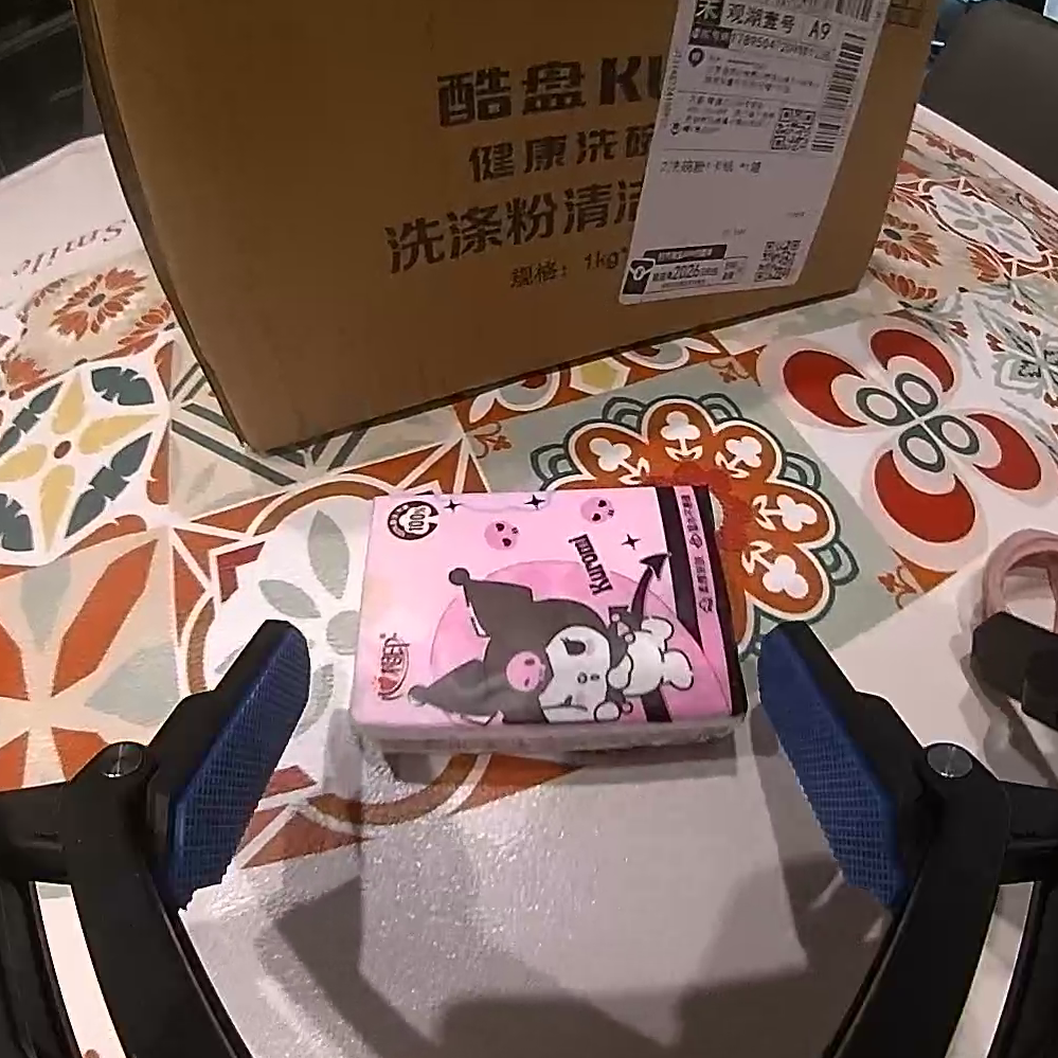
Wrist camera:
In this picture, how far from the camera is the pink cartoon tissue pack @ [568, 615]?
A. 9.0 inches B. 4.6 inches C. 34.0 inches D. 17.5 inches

B.

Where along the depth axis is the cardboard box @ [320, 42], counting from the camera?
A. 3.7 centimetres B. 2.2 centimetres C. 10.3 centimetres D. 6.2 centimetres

C.

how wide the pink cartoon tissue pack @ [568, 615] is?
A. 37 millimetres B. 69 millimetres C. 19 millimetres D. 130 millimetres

B.

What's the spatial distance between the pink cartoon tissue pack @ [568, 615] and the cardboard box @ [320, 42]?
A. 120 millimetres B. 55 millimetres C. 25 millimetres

A.

